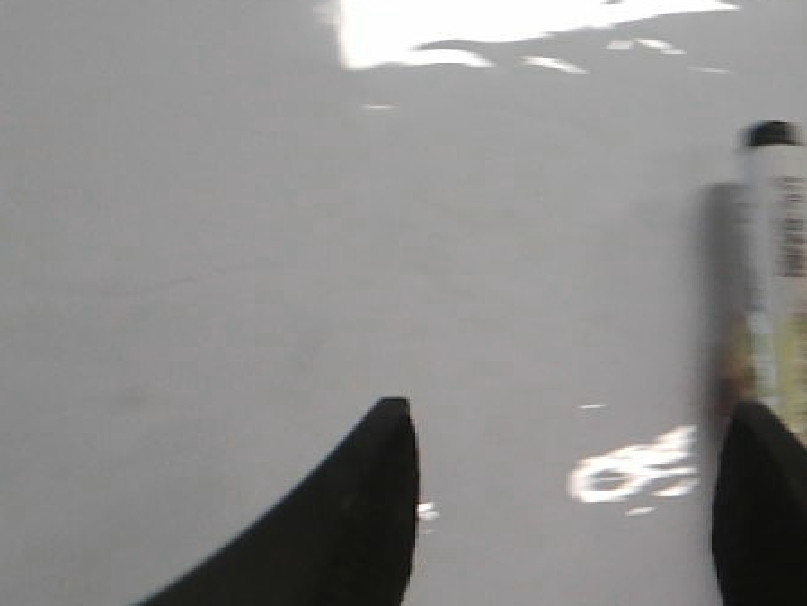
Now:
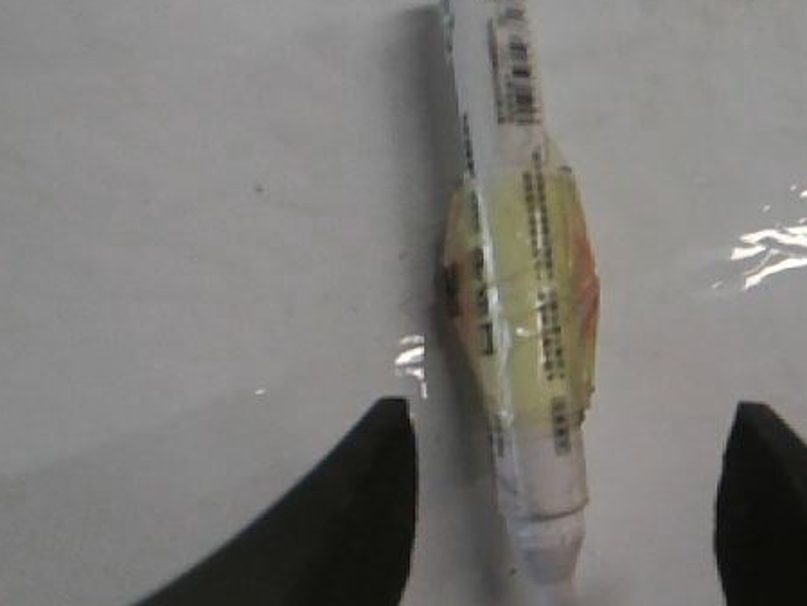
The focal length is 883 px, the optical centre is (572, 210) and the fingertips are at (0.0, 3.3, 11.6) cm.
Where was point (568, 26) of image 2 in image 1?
out of view
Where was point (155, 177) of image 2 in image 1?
[535, 306]
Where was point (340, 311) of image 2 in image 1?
[649, 407]
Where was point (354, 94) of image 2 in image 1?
[667, 248]
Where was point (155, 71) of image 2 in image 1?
[540, 233]
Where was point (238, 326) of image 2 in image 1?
[582, 413]
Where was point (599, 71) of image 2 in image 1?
out of view
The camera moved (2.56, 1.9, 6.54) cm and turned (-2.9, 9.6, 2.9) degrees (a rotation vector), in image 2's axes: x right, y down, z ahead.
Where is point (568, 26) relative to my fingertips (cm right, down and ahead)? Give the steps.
In image 1: out of view, so can't triangulate
Estimated depth ≈ 18.0 cm
Right of the camera = (x − centre x) × depth ÷ focal length = (568 − 572) × 18.0 ÷ 883 = -0.1 cm
Down from the camera = (y − centre y) × depth ÷ focal length = (26 − 210) × 18.0 ÷ 883 = -3.8 cm
From the fingertips = (right, down, depth) − fingertips = (-0.1, -3.8, 18.0) − (0.0, 3.3, 11.6) = (-0.1, -7.1, 6.4) cm
Is that point where the fingertips would close? no
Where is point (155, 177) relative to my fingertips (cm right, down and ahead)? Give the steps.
In image 1: (535, 306)
Lens distortion: small
Without the rotation = (535, 306) rotated by (2.9, -9.6, -2.9) degrees = (389, 268)
Parallax in x = 389 − 155 = 234 px
Pixels from centre = 389 − 572 = -183 px
Depth = (focal length × move right − pixels from centre × move ahead) ÷ parallax = (883 × 2.56 − (-183) × 6.54) ÷ 234 = (2260.48 − (-1196.82)) ÷ 234 = 3457.3 ÷ 234 = 14.8 cm
Right of the camera = (x − centre x) × depth ÷ focal length = (155 − 572) × 14.8 ÷ 883 = -7.0 cm
Down from the camera = (y − centre y) × depth ÷ focal length = (177 − 210) × 14.8 ÷ 883 = -0.6 cm
From the fingertips = (right, down, depth) − fingertips = (-7.0, -0.6, 14.8) − (0.0, 3.3, 11.6) = (-7.0, -3.9, 3.2) cm
Is that point where the fingertips would close? no
